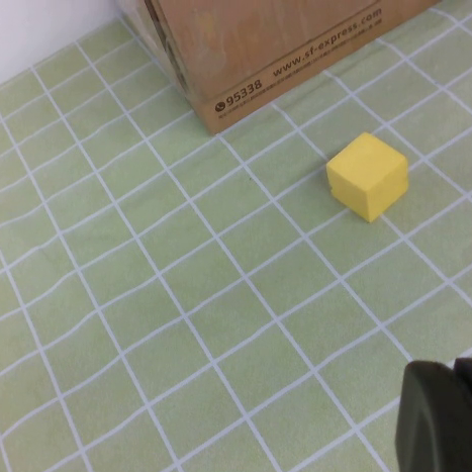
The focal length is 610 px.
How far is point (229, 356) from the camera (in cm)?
38.4
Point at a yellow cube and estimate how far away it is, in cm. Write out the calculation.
Pixel: (368, 172)
Opposite edges: (340, 201), (396, 150)
Size in pixels = sqrt((396 - 340)^2 + (201 - 150)^2) = 76 px
Physical size: about 4.8 cm
Depth = focal length * physical size / size in pixels = 610 * 4.8 / 76 = 38.5 cm
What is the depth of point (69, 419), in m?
0.39
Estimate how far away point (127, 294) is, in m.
0.43
